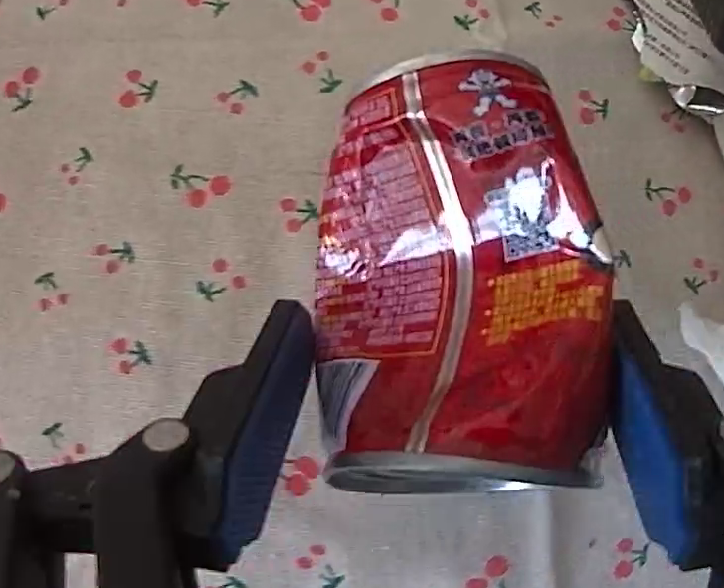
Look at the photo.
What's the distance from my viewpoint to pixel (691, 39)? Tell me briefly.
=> Somewhere near 0.178 metres.
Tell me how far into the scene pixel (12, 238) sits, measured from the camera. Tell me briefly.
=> Looks like 0.173 metres.
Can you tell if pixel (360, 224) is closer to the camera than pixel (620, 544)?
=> yes
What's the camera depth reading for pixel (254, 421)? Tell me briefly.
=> It's 0.089 metres away.
